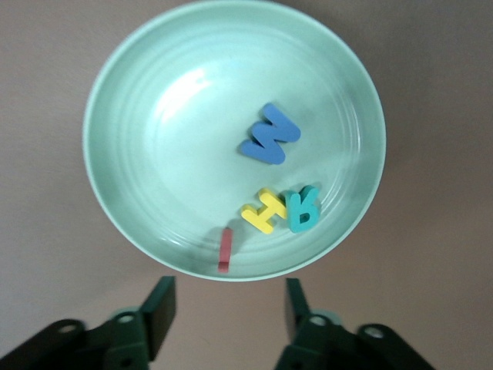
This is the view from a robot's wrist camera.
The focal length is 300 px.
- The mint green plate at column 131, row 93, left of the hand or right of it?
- left
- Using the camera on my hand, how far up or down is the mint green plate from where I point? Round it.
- 5 inches up
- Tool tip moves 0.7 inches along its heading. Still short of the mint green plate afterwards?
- yes
